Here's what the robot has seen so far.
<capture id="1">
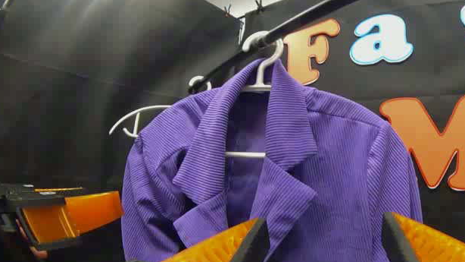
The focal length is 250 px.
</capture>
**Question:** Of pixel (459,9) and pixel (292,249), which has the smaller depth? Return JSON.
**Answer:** {"estimate": "pixel (292,249)"}

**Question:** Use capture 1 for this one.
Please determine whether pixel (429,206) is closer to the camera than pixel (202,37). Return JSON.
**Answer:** {"estimate": true}

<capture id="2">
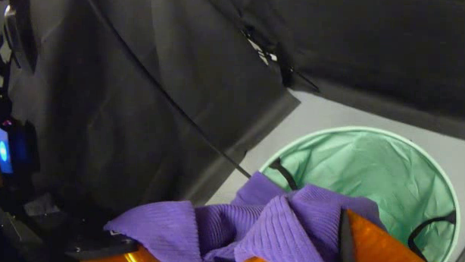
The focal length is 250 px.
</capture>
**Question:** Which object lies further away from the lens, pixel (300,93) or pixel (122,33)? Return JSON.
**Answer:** {"estimate": "pixel (300,93)"}

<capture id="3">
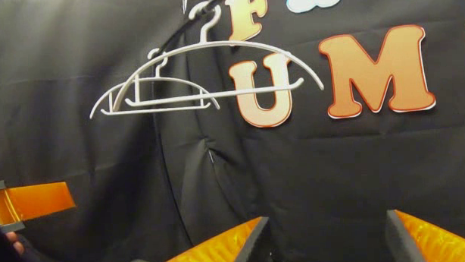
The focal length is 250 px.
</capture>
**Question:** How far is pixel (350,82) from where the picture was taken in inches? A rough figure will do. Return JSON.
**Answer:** {"estimate_in": 29}

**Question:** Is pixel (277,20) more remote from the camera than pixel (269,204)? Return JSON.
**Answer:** {"estimate": false}

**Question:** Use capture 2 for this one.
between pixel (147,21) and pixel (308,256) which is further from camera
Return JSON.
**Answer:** {"estimate": "pixel (147,21)"}

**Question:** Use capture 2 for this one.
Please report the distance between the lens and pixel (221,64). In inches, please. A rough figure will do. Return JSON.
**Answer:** {"estimate_in": 36}

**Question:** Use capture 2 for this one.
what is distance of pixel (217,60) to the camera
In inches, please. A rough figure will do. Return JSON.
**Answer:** {"estimate_in": 36}

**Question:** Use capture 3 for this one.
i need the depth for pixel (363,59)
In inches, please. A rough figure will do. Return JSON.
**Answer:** {"estimate_in": 27}

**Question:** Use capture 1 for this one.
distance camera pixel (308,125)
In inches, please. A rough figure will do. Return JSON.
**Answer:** {"estimate_in": 11}

